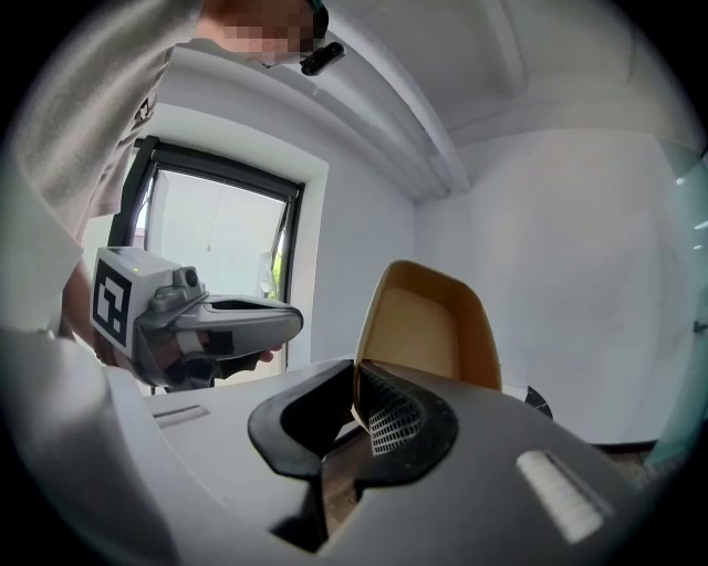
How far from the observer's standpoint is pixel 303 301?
807 millimetres

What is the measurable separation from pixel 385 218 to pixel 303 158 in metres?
0.622

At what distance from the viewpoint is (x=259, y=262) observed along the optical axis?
103.5 cm

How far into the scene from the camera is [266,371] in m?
0.952

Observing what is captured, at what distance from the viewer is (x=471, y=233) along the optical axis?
100.4 cm

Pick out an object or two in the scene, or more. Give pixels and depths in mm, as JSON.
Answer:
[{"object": "tan food container", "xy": [425, 323], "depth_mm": 163}]

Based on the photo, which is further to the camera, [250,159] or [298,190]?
[298,190]

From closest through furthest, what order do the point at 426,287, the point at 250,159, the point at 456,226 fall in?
the point at 426,287, the point at 250,159, the point at 456,226

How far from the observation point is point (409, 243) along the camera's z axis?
4.251ft

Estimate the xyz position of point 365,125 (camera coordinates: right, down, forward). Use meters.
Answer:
(0.058, -0.807, 0.681)

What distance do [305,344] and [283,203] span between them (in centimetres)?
86.2

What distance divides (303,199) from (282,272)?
1.477ft

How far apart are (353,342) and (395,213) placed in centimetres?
92.4

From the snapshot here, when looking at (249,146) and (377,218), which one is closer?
(249,146)

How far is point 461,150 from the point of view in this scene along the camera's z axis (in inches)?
39.69

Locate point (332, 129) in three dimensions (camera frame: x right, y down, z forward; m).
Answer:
(-0.120, -0.824, 0.724)

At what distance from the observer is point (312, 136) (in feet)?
2.227

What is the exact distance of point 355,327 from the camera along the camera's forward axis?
92.7 cm
